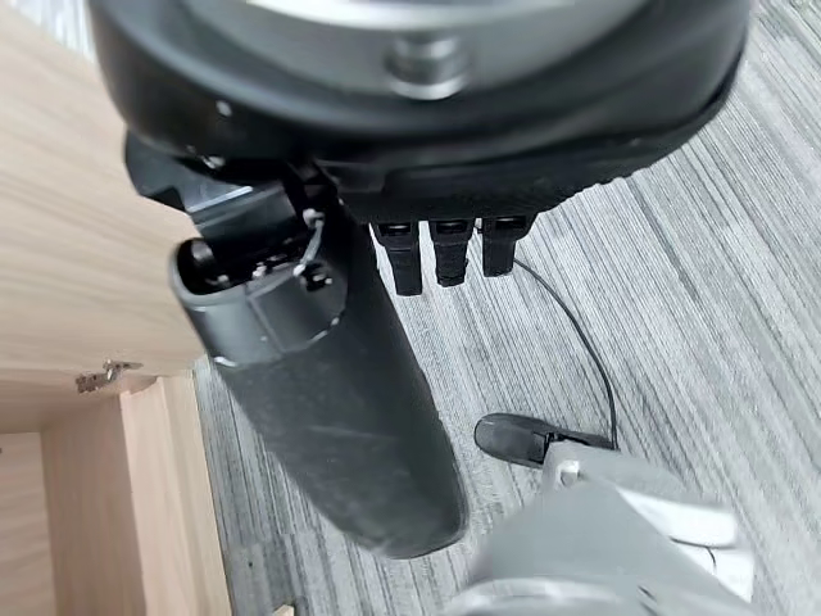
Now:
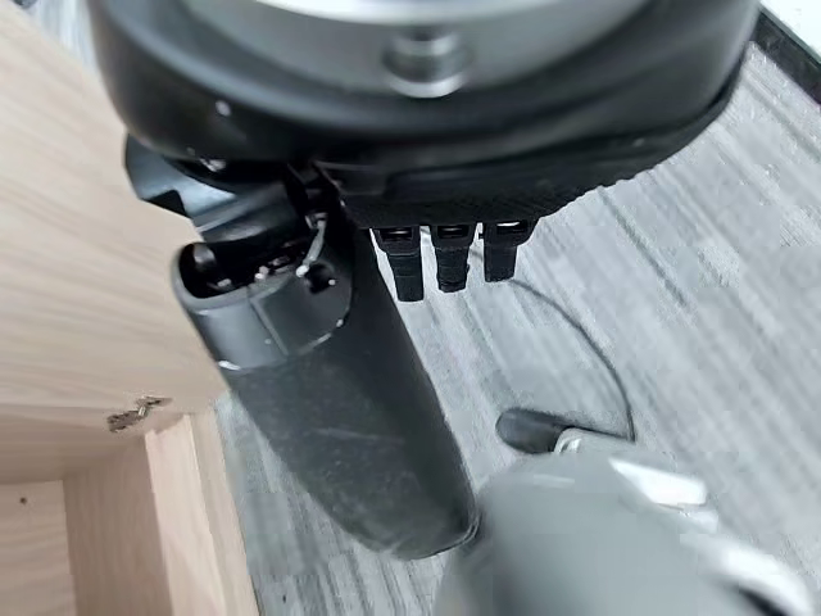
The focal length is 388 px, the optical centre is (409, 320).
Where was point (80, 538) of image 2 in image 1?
[56, 489]
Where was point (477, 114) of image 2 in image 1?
on the gripper
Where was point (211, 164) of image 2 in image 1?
on the gripper
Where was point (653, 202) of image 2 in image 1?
[678, 176]
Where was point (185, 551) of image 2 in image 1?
[155, 511]
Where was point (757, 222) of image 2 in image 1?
[794, 212]
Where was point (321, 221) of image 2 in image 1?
on the gripper
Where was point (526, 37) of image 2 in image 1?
on the gripper
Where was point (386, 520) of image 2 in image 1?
on the gripper
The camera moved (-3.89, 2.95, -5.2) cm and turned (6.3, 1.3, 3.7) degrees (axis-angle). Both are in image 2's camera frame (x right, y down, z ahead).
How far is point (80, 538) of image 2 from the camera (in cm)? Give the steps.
Match in image 1: (56, 489)
Lens distortion: small
With the camera's turn undone = (56, 489) rotated by (-6.3, -1.3, -3.7) degrees = (31, 572)
Disparity in x = 31 - 80 = -49 px
Pixels from centre = 31 - 409 = -378 px
Depth = (focal length × move right - pixels from centre × move ahead) / disparity = (388 × (-3.89) - (-378) × (-5.2)) / (-49) = (-1509.32 - 1965.6) / (-49) = -3474.92 / (-49) = 70.9 cm
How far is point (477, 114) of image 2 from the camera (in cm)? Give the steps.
Match in image 1: it moves with the camera, so can't triangulate
Estimated depth ≈ 4.4 cm
